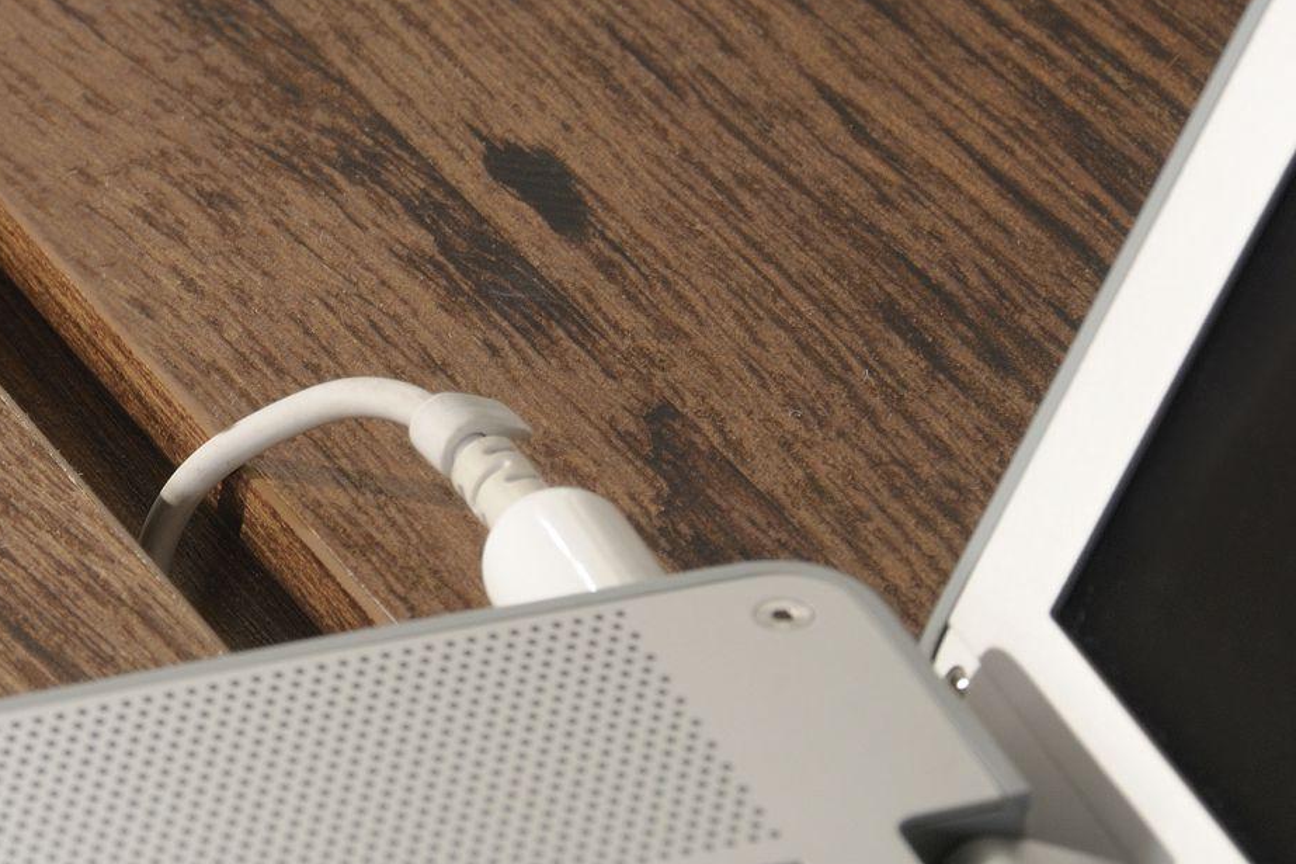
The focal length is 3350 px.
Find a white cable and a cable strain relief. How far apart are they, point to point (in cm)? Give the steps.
White cable: at (452, 447), depth ≈ 26.5 cm
Cable strain relief: at (459, 426), depth ≈ 26.5 cm
Difference across the image ≈ 0.2 cm
Depth difference = 26.5 − 26.5 = 0.0 cm
Distance = √(difference across the image² + depth difference²) = √(0.2² + 0.0²) = 0.2 cm
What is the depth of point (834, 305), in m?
0.293
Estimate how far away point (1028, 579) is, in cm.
23.4
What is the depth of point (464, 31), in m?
0.317
